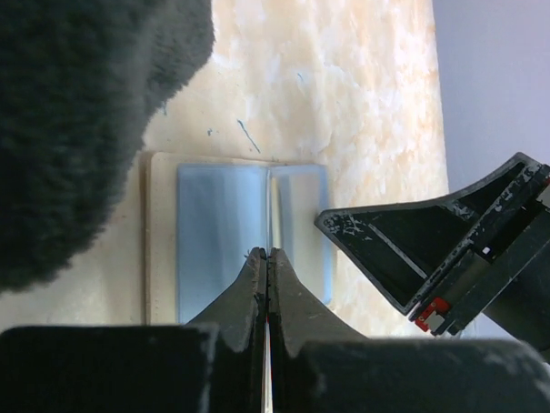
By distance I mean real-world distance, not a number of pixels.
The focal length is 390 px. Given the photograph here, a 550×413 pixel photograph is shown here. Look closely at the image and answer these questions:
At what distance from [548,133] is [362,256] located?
0.409 metres

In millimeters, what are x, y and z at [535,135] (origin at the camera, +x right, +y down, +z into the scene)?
(334, -92, 505)

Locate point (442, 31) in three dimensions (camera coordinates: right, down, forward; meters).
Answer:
(0.216, -0.226, 0.507)

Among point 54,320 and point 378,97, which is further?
point 378,97

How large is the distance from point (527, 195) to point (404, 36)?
0.881 feet

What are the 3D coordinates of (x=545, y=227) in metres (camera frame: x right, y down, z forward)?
(0.120, 0.009, 0.174)

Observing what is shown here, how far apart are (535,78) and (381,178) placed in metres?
0.285

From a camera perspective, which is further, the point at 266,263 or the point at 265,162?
the point at 265,162

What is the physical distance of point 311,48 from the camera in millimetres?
265

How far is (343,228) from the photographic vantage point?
0.805 ft

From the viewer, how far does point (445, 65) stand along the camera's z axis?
52.4 centimetres

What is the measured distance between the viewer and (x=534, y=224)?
17.6 centimetres

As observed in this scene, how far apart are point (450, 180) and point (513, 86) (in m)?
0.148

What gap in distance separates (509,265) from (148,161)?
169 millimetres

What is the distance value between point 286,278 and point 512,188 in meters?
0.135

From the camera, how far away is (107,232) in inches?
6.08

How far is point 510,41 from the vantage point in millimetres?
480

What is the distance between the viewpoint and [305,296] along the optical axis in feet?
0.325

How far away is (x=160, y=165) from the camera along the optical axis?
17.3cm

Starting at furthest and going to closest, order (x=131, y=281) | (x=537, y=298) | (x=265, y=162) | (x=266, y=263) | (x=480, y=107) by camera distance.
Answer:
(x=480, y=107) > (x=265, y=162) > (x=537, y=298) > (x=131, y=281) > (x=266, y=263)

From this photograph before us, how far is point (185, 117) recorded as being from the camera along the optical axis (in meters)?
0.183

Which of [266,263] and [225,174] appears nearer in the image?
[266,263]

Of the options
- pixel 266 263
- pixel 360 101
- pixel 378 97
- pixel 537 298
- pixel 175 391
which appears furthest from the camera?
pixel 378 97
